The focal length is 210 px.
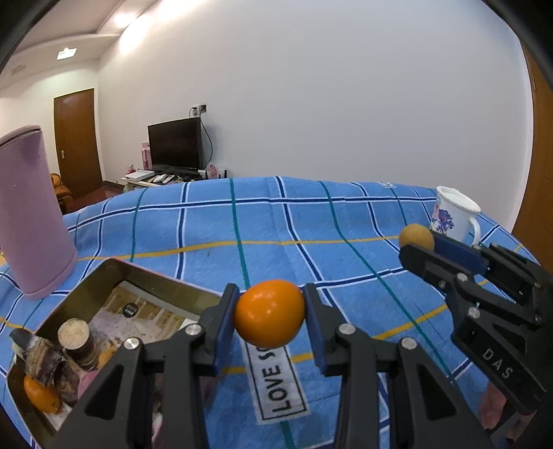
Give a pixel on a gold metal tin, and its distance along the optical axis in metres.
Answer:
(114,276), 0.181 metres

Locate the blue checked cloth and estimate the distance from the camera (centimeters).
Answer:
(311, 235), 30.3 centimeters

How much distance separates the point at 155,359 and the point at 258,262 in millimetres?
191

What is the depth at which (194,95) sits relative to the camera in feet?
4.763

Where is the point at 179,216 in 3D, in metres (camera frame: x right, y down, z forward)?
(-0.133, -0.028, 0.285)

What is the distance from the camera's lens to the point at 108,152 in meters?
2.636

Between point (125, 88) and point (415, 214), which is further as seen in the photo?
point (125, 88)

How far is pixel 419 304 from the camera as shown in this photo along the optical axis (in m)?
0.190

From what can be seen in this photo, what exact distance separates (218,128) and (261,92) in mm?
475

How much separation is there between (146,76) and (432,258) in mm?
2799

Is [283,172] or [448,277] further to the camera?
[283,172]

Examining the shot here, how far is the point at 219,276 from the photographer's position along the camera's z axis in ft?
0.761

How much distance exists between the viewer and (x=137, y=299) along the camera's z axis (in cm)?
18.2

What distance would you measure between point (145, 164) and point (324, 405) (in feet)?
8.406

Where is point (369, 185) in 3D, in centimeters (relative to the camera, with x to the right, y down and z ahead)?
(19.0, -9.8, 36.7)

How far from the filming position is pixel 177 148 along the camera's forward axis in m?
1.622

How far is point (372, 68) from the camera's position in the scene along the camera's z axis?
2.711 feet

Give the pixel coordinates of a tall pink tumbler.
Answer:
(31,214)

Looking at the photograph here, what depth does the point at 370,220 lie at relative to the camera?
0.336m

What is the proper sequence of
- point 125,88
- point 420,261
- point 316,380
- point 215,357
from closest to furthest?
point 215,357
point 420,261
point 316,380
point 125,88
